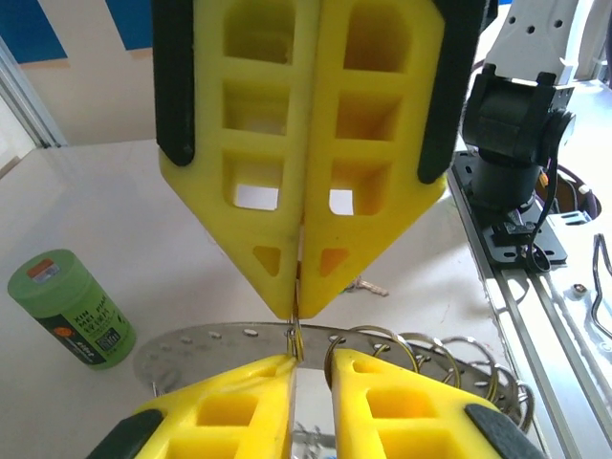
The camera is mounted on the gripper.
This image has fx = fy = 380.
How long is the green cylinder at pixel <54, 287> in actual size, in centimeters?

11.4 centimetres

